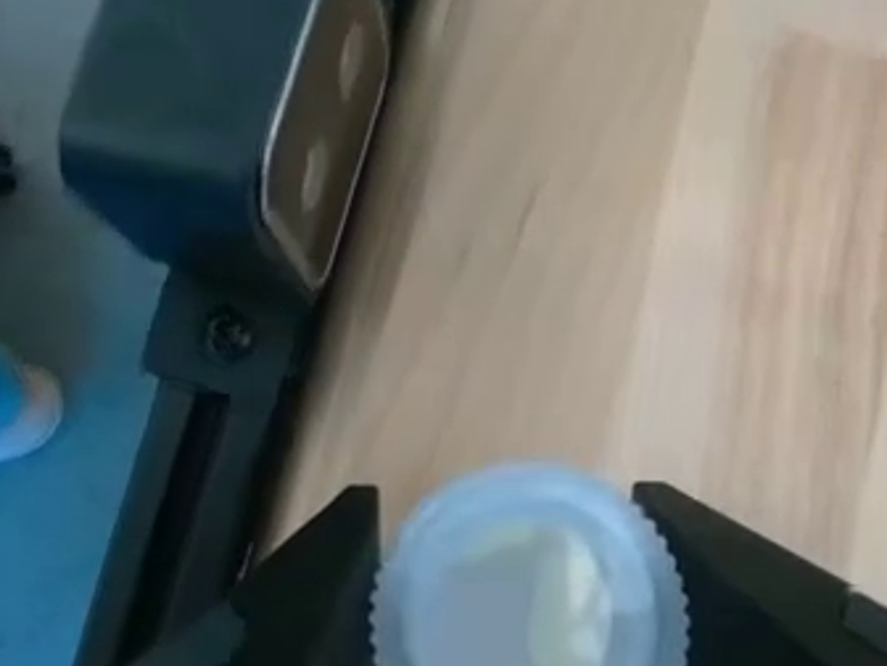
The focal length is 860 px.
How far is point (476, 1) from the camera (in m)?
0.163
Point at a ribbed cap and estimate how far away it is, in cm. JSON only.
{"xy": [397, 619], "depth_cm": 8.4}
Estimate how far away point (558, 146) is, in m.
0.159
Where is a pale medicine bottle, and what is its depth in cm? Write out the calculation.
Position in the image: (526, 622)
Edges: (376, 626), (687, 626)
Span in the image = 687 − 376 = 311 px
True span ≈ 3.1 cm
Distance = focal length × true span ÷ span in the image = 860 × 3.1 ÷ 311 = 8.6 cm
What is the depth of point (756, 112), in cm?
16.0
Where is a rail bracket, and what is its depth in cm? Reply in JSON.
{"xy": [302, 80], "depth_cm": 10.4}
